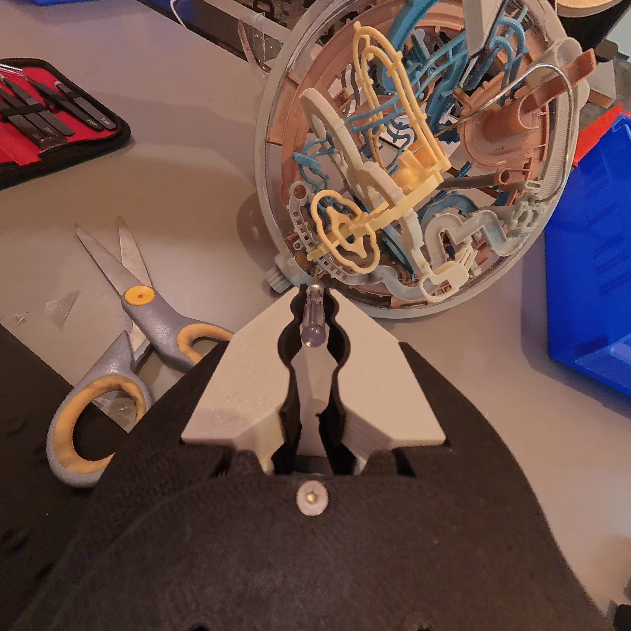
Operator: Compute the depth of the mini screwdriver seen at x=312, y=317 in camera coordinates. Use a full sentence.
Robot: The mini screwdriver seen at x=312, y=317 is at a depth of 12 cm.
Operator: Could you tell me how far apart the surface at x=287, y=409 and the mini screwdriver seen at x=312, y=317 really are? Use a full sentence.
Robot: The actual distance between the surface at x=287, y=409 and the mini screwdriver seen at x=312, y=317 is close to 6 cm.
Operator: Depth comparison between the surface at x=372, y=94 and the surface at x=568, y=588: which is farther? Use a full sentence.
Robot: Of the surface at x=372, y=94 and the surface at x=568, y=588, the one sitting further away is the surface at x=372, y=94.
